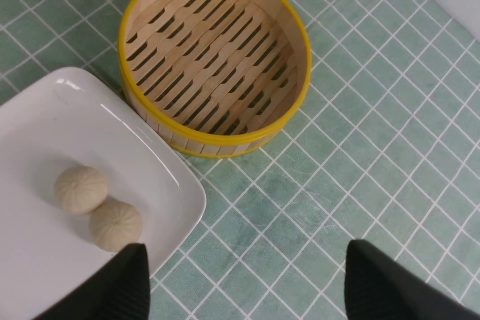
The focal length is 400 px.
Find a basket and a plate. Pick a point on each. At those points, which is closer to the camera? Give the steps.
Basket: pixel (215, 54), depth ≈ 50.4 cm
Plate: pixel (18, 254), depth ≈ 41.6 cm
Compare the depths: 41.6 < 50.4
Closer to the camera: plate
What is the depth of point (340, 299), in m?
0.476
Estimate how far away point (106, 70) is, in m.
0.494
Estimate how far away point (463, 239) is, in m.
0.531
